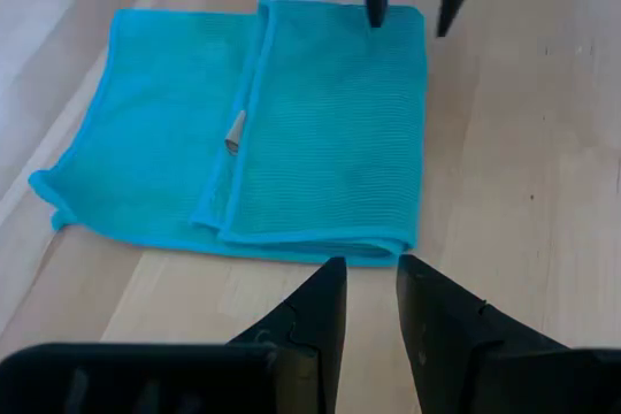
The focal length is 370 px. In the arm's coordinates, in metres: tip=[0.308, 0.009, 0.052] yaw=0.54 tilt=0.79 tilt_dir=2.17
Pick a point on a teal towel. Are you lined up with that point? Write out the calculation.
Teal towel: pixel (307, 199)
Where the gripper would land if lowered vertically: (370, 314)
Gap right in the picture: about -0.029 m
Gap up in the picture: about 0.056 m
Picture right, in the arm's axes = (cos(yaw), sin(yaw)) = (cos(0.54), sin(0.54)) = (0.858, 0.514)
Picture up, in the arm's axes = (-sin(yaw), cos(yaw)) = (-0.514, 0.858)
Move = gap right * picture right + gap up * picture up = -0.029 * (0.858, 0.514) + 0.056 * (-0.514, 0.858) = (-0.054, 0.033) m
New position = tip + move = (0.308, 0.009) + (-0.054, 0.033) = (0.254, 0.042) m
Length of the move = sqrt((-0.054)^2 + 0.033^2) = 0.063 m
Lined up (within 0.02 m)? 0.063 >= 0.02, so no
